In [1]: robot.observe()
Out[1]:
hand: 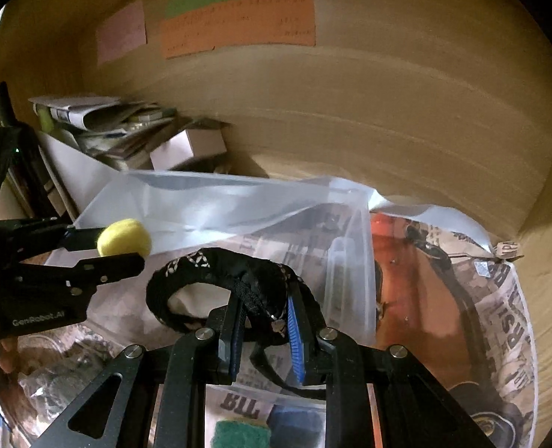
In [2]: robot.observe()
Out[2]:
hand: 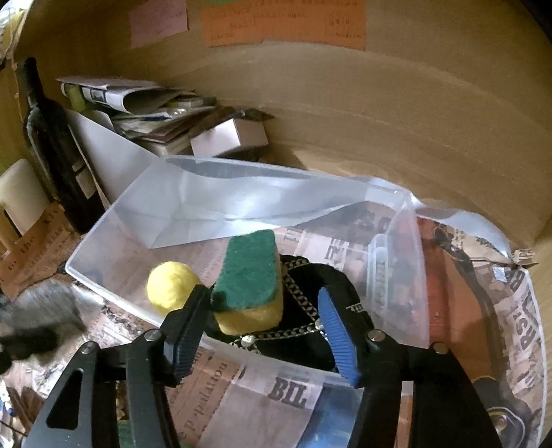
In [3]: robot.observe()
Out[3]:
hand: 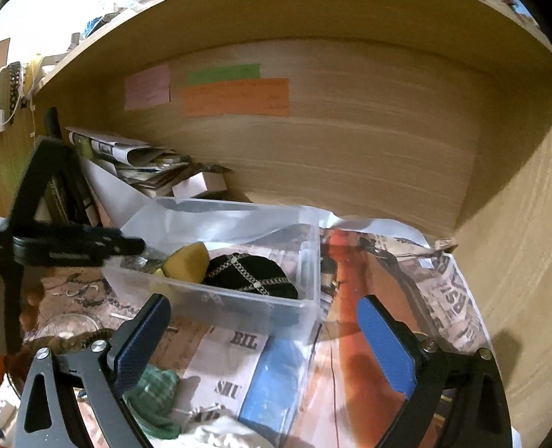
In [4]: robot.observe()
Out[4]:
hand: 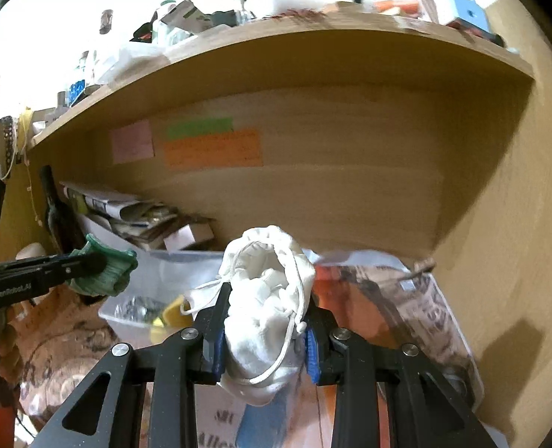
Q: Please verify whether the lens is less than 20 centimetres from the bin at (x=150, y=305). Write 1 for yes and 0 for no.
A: 0
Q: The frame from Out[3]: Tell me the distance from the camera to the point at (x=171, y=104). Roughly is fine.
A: 38 centimetres
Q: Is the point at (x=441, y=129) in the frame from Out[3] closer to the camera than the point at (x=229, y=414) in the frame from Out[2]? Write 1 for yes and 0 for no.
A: 0
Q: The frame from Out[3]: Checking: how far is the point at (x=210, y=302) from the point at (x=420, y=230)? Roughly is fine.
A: 36 centimetres
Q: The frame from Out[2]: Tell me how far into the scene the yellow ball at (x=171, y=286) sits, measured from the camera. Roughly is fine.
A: 15 centimetres
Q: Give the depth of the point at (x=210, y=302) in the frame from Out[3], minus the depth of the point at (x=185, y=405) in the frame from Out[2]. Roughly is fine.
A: 8 centimetres
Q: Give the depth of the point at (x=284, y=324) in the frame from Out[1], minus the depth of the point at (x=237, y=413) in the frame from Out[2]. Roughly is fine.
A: -2 centimetres
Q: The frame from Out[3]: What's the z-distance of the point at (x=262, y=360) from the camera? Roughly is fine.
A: 20 centimetres
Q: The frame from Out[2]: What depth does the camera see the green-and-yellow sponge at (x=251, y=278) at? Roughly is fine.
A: 13 centimetres
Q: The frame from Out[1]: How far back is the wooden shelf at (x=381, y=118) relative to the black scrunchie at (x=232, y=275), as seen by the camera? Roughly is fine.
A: 10 centimetres
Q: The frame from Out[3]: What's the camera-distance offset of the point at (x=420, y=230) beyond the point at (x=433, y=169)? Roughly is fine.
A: 5 centimetres
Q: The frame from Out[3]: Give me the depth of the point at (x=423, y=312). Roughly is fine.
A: 25 centimetres
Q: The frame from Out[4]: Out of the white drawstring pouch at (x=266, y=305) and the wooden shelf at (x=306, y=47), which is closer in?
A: The white drawstring pouch
